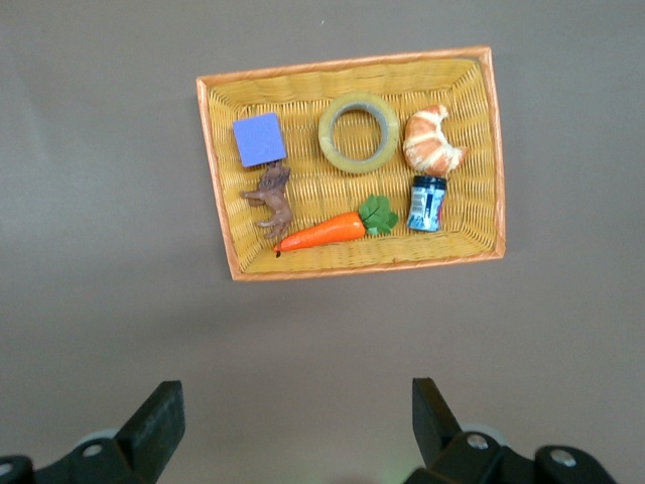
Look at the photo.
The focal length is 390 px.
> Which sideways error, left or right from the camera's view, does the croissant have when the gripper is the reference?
Right.
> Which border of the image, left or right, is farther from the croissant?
Left.
